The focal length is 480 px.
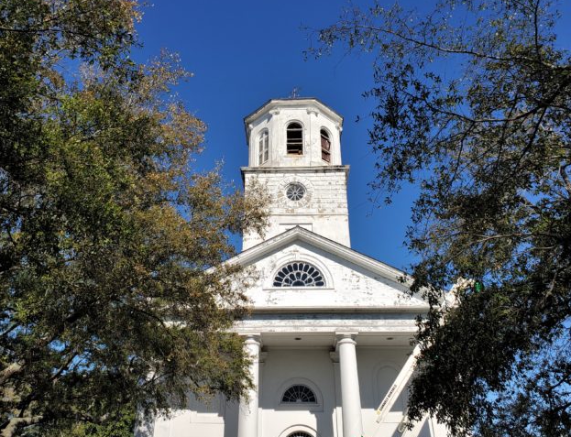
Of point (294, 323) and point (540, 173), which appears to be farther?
point (294, 323)

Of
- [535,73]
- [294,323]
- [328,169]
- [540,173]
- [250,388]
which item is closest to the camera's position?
[535,73]

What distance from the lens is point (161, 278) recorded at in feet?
26.7

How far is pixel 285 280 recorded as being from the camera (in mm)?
17901

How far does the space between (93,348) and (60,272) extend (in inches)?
106

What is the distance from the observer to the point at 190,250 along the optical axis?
8525mm

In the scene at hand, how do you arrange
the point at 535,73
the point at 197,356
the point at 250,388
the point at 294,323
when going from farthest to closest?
the point at 294,323 → the point at 250,388 → the point at 197,356 → the point at 535,73

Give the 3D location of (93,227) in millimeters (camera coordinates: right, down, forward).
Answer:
(-2440, 117, 6123)

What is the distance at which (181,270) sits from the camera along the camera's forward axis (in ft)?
27.2

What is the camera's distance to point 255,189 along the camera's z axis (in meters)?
10.8

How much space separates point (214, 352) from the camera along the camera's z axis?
9.88 meters

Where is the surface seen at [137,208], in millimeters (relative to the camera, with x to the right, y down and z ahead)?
(-2575, -176, 8380)

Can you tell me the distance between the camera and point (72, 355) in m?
8.83

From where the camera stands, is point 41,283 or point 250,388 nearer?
point 41,283

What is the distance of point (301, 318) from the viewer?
16.3 m

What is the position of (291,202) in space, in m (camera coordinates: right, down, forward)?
(0.31, -0.80, 23.28)

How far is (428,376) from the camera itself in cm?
731

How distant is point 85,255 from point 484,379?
5.94m

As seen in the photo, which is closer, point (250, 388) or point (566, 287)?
point (566, 287)

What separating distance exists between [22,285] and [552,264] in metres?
8.53

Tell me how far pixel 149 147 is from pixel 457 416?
6456 millimetres

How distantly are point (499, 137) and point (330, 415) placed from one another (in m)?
13.1

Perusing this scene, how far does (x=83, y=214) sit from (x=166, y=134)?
3430mm
